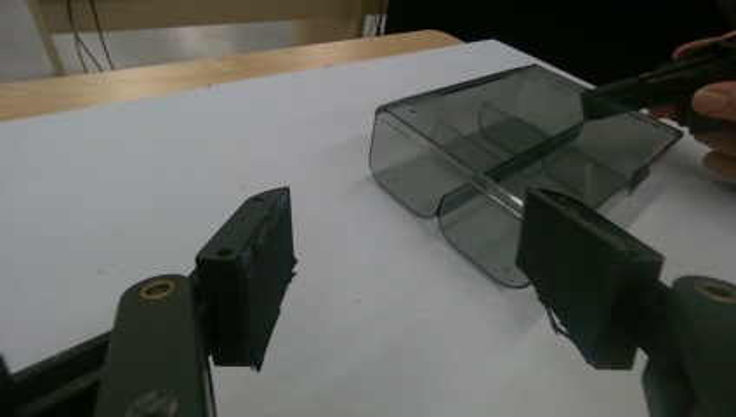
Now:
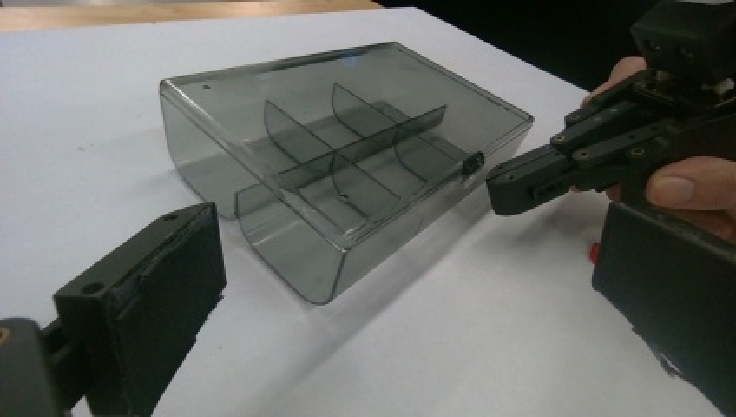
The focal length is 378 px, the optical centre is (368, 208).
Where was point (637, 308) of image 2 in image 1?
on the gripper
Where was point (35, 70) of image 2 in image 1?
[79, 159]
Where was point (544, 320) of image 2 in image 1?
out of view
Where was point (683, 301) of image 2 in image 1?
on the gripper
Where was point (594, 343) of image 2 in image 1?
out of view
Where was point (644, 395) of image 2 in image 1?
out of view
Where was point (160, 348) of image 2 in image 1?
on the gripper
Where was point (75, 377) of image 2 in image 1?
on the gripper
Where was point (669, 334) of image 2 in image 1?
on the gripper
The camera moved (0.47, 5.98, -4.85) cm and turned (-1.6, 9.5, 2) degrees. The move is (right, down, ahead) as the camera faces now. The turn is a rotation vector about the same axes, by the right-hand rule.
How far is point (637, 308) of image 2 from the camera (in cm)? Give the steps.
In image 1: it moves with the camera, so can't triangulate
Depth ≈ 7.8 cm
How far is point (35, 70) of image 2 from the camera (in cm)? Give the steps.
In image 1: (79, 159)
Lens distortion: small
Without the rotation = (79, 159) rotated by (1.6, -9.5, -2) degrees = (-40, 152)
Parallax in y = 152 - 70 = 82 px
Pixels from centre = 152 - 208 = -56 px
Depth = (focal length * move down - pixels from centre * move ahead) / parallax = (378 * 5.98 - (-56) * (-4.85)) / 82 = (2260.44 - 271.6) / 82 = 1988.84 / 82 = 24.3 cm
